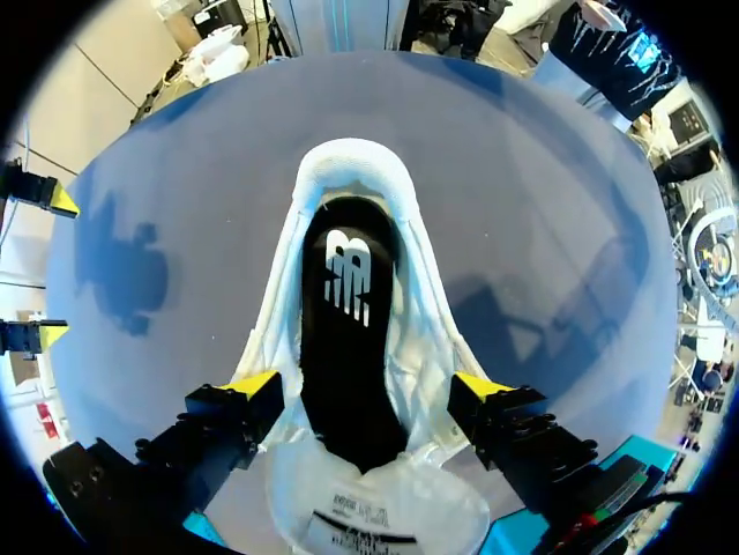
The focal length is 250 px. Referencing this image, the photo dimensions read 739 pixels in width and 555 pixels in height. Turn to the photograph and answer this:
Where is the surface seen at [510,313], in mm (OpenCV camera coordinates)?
(130, 28, 193)

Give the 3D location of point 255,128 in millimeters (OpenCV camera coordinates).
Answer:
(-122, -168, 207)

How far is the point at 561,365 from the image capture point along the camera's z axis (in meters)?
0.19

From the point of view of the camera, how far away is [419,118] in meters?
0.21

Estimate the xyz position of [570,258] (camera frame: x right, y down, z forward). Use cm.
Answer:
(22.3, -2.7, 19.8)

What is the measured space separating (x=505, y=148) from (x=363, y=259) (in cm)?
21.1

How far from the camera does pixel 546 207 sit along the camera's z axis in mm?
202

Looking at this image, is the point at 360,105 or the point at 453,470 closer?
the point at 453,470

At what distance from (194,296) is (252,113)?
0.693ft

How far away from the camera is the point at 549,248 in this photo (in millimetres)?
199

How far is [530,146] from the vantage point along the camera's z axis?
0.21m

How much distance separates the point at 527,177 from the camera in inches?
8.05

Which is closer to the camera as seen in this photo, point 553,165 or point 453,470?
point 453,470

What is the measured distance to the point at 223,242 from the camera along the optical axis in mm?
197

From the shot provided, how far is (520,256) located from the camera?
0.20 m

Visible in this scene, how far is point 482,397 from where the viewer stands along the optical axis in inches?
2.98

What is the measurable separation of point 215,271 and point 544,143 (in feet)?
1.31

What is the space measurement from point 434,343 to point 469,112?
0.26 m

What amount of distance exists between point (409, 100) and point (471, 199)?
0.13 metres

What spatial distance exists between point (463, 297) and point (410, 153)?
141 mm
